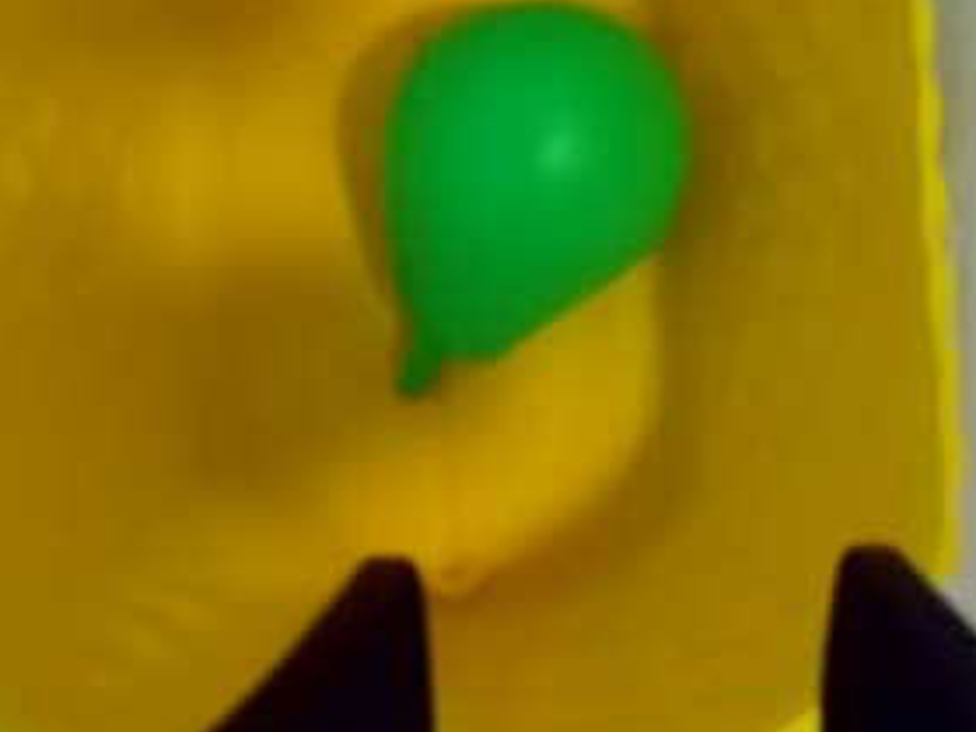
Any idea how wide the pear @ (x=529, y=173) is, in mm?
65 mm
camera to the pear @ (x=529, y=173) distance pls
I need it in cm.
27.3 cm
